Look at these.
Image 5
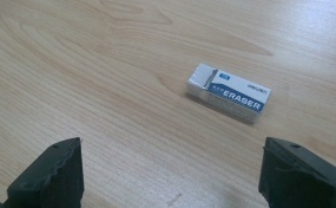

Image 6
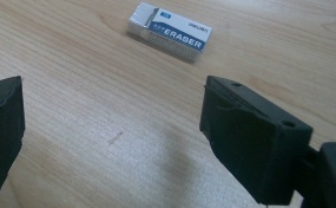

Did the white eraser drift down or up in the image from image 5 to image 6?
up
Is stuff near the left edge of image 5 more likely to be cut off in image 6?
yes
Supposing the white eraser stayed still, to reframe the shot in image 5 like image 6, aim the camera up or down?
down
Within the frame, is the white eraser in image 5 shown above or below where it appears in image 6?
below
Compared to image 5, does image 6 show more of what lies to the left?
no
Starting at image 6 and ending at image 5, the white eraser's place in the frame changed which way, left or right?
right
